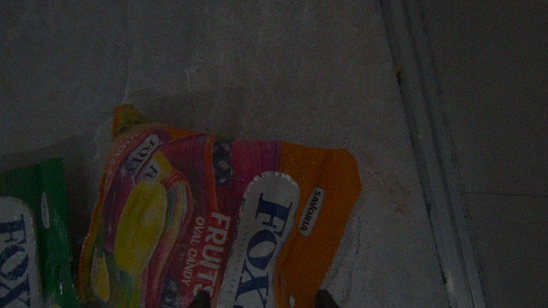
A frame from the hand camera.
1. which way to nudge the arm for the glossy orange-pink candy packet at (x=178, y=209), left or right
Left
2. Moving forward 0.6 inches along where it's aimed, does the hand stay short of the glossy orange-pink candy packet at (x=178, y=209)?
Yes
